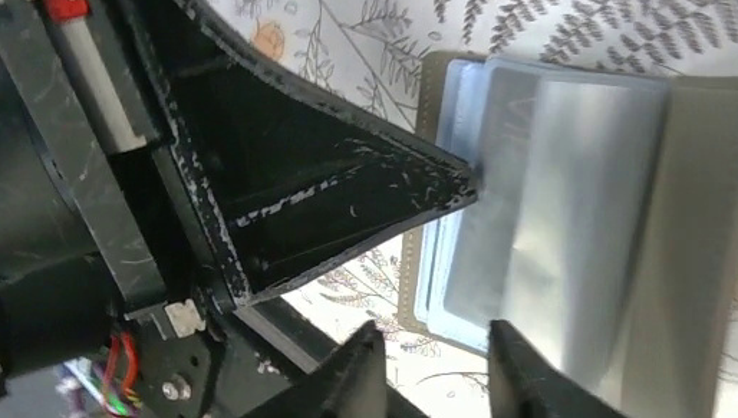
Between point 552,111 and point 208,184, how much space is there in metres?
0.092

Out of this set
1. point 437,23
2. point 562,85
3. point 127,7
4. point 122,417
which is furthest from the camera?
point 122,417

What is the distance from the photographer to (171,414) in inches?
13.77

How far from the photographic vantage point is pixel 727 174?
144mm

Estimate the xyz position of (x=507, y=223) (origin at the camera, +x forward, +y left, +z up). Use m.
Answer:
(0.190, -0.043, -0.004)

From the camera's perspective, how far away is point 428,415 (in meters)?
0.242

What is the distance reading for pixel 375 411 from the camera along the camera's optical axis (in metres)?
0.146

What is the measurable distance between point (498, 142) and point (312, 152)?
59 millimetres

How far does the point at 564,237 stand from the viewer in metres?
0.167

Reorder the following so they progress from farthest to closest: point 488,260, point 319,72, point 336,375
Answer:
point 319,72 > point 488,260 > point 336,375

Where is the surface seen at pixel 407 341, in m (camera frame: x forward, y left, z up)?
(0.245, -0.015, -0.053)

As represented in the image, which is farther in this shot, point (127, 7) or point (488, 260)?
point (488, 260)

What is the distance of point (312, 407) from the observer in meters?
0.091

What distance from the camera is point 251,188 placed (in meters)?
0.173

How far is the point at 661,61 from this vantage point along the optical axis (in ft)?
0.570

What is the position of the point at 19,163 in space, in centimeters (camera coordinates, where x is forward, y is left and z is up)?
(15.0, 7.8, 1.0)

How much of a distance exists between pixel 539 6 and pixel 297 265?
110mm

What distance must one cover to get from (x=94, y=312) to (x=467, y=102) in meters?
0.241

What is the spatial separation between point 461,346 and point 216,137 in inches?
4.66

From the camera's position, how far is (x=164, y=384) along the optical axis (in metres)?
0.349

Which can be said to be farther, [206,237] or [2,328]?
[2,328]

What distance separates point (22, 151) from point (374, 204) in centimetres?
8.8

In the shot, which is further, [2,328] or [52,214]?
[2,328]
